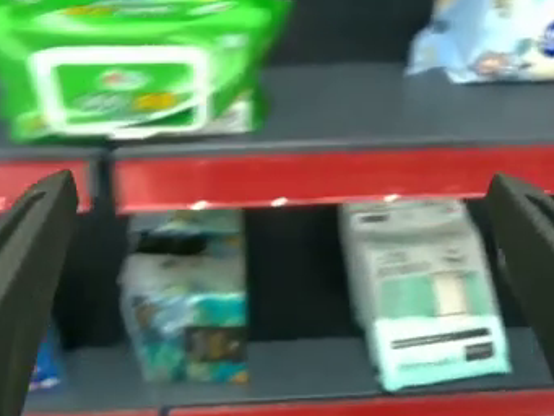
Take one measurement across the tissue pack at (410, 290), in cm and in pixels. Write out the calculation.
Physical size ≈ 19.2 cm
Edges: (353, 300), (490, 278)
Size in pixels = √((490 - 353)² + (300 - 278)²) = 139 px
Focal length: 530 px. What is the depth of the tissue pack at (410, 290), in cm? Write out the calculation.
Distance from the camera = focal length · physical size / size in pixels = 530 · 19.2 / 139 = 73.2 cm
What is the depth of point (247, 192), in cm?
41.9
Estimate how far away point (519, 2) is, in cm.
43.7
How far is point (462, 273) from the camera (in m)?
0.746
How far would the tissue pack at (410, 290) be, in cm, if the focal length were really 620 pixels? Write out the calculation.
Distance from the camera = focal length · physical size / size in pixels = 620 · 19.2 / 139 = 85.6 cm
